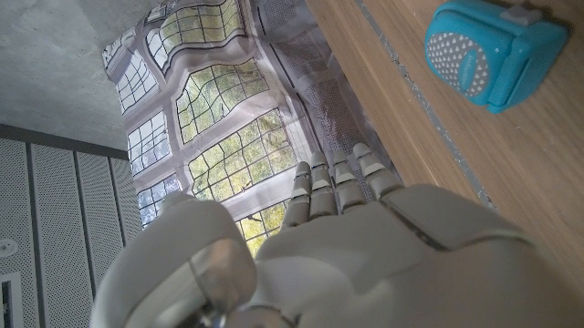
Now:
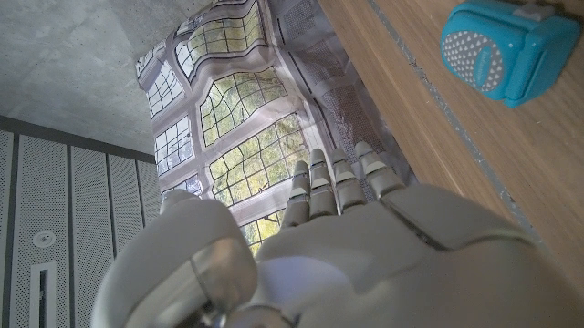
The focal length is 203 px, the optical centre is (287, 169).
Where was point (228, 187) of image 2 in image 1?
[209, 186]
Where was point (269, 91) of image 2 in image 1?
[250, 85]
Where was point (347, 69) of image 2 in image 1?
[329, 63]
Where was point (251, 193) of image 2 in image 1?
[233, 192]
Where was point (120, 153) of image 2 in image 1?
[90, 150]
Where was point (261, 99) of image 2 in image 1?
[242, 94]
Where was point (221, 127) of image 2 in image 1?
[199, 122]
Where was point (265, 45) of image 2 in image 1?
[245, 35]
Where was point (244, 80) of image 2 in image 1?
[223, 73]
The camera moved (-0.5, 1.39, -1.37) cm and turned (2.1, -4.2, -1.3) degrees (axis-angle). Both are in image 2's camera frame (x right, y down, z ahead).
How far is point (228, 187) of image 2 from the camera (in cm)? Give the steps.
Same point in image 1: (209, 186)
Lens distortion: small
Corrected for the turn = (209, 186) rotated by (-2.1, 4.2, 1.3) degrees = (225, 191)
Shift in y = 191 - 187 = 4 px, too small to triangulate
Depth ~ 63.5 cm
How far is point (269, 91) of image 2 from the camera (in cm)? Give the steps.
Same point in image 1: (250, 85)
Lens distortion: small, but non-square pixels can throw off triangulation
Depth ~ 61.8 cm
